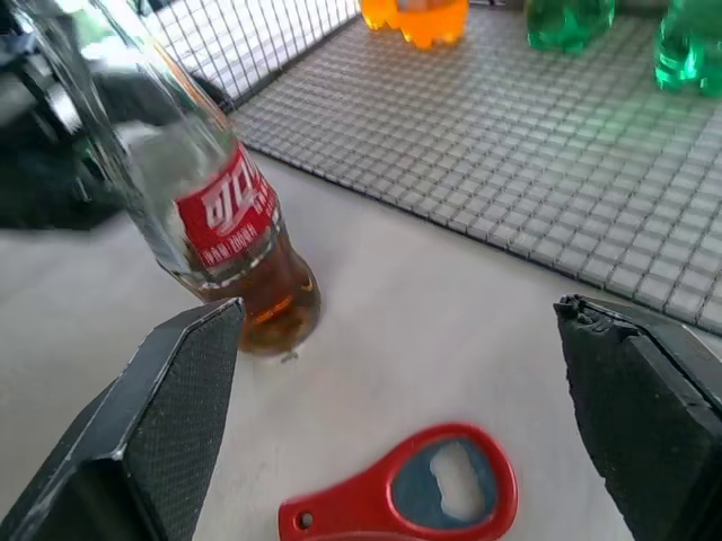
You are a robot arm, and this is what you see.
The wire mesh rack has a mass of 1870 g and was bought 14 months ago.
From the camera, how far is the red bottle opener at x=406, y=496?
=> 6.8 inches
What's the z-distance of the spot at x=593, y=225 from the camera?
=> 9.1 inches
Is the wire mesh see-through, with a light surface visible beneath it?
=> Yes, it is
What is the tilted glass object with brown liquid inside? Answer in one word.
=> Bottle
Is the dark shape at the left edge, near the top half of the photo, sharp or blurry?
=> Blurry
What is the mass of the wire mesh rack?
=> 1870 g
